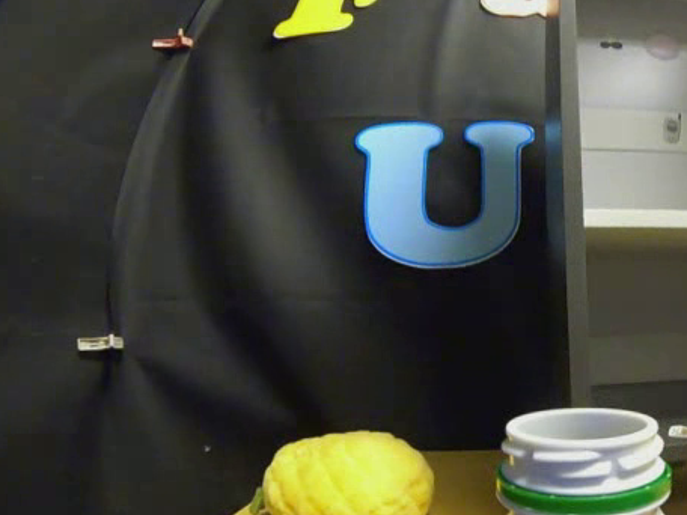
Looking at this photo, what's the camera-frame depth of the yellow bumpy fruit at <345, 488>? 0.391 meters
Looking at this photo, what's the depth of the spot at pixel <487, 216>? 0.756 meters
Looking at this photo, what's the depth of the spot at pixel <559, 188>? 0.346 meters
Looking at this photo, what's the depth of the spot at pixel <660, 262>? 0.496 meters
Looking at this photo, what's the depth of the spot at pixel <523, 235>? 0.732 meters
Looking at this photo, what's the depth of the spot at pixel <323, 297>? 0.813 meters
